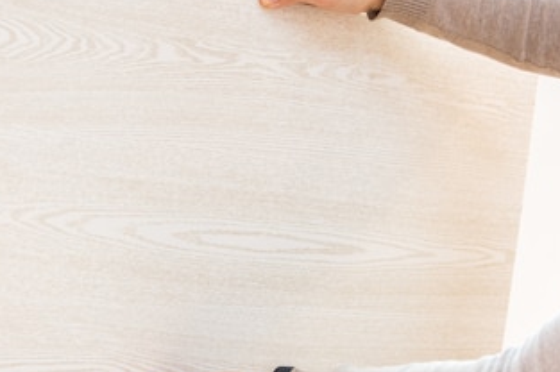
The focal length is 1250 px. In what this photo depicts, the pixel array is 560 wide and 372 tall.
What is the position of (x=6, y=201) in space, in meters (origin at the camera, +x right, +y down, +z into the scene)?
(-0.27, 0.02, 1.25)

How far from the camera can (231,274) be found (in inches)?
55.4

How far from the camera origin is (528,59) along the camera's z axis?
5.00 ft

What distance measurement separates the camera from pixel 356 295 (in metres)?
1.51

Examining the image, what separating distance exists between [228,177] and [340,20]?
243 millimetres

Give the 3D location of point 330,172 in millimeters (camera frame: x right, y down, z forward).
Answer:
(59, -16, 1471)

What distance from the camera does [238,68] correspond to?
140 cm

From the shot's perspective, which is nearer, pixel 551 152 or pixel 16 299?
pixel 16 299

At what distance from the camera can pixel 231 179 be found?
1392mm

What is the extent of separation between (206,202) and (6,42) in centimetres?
28

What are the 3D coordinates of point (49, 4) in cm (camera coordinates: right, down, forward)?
(-23, -18, 127)

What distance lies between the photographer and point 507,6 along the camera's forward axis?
1509 mm

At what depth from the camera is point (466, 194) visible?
5.22ft

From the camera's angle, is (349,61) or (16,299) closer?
(16,299)

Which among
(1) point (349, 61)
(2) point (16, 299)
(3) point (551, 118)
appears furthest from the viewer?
(3) point (551, 118)

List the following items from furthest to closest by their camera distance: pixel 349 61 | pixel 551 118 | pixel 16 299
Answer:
pixel 551 118
pixel 349 61
pixel 16 299

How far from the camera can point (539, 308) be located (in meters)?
2.20

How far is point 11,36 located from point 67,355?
0.33 m

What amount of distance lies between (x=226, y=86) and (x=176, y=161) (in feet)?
0.34

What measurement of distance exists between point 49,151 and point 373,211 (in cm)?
43

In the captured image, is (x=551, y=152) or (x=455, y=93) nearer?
(x=455, y=93)

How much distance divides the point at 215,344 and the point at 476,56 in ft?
1.66

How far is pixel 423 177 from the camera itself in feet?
5.07
